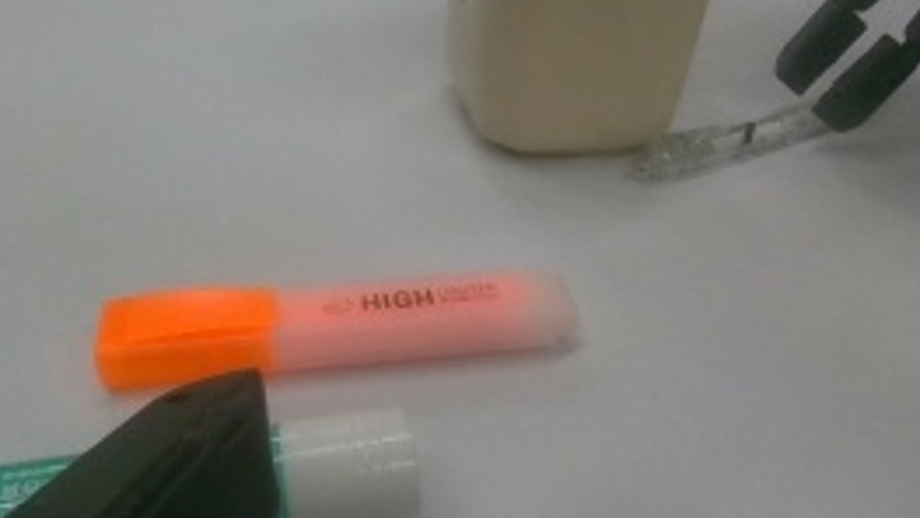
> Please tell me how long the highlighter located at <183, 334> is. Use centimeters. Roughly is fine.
12
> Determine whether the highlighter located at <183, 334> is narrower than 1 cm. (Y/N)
N.
